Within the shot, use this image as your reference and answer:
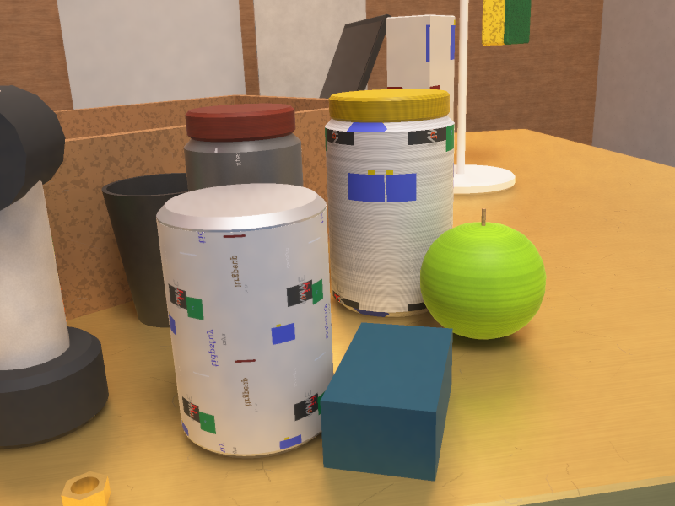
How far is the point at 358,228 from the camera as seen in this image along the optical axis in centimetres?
41.5

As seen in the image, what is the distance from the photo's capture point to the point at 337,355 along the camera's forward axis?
1.252 ft

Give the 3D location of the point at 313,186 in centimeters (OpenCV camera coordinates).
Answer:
(-2.1, -5.9, 57.9)

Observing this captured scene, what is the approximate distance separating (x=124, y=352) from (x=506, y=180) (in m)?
0.53

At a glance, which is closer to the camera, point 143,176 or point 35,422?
point 35,422

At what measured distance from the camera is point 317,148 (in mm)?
574

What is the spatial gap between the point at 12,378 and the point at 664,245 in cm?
50.5

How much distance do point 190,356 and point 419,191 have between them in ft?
0.62

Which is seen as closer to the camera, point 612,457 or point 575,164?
point 612,457

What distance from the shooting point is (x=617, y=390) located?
333 mm

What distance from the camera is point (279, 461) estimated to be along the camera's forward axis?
0.936 feet

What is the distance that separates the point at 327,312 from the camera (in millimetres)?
293

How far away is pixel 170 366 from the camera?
0.38 meters

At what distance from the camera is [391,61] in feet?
1.63

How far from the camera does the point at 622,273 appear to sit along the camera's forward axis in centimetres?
49.6

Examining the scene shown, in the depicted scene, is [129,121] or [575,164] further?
[575,164]

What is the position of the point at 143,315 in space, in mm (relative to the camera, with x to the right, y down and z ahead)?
(-129, 42, 433)

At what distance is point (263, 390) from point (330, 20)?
7.715ft

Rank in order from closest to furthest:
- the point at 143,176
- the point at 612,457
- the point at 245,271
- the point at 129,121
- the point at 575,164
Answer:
1. the point at 245,271
2. the point at 612,457
3. the point at 143,176
4. the point at 129,121
5. the point at 575,164

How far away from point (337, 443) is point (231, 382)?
2.02 inches

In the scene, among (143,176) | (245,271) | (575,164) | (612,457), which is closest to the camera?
(245,271)

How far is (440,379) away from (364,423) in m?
0.04

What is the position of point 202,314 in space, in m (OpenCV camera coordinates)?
(-0.055, 0.025, 0.267)
